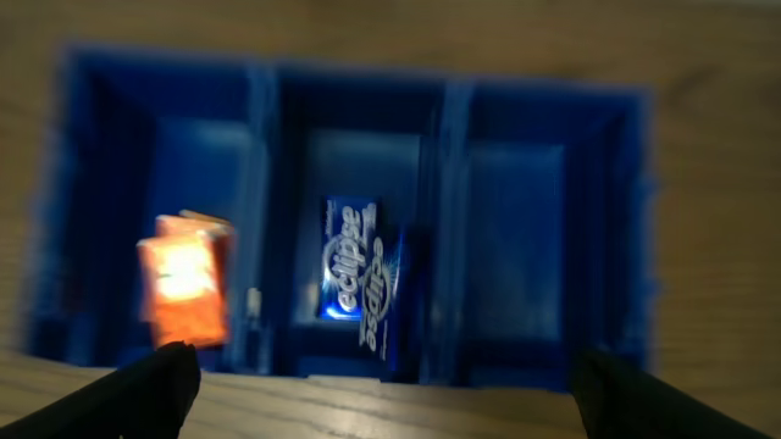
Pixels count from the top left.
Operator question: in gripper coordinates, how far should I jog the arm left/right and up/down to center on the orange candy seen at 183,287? 11.2 cm to the left, 5.7 cm down
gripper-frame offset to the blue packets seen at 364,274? 1.7 cm to the left, 6.6 cm down, 12.2 cm forward
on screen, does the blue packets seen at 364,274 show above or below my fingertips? above
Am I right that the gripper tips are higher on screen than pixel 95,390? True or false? true
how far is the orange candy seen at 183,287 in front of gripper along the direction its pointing roughly 9.7 cm
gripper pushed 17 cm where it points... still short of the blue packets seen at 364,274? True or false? false
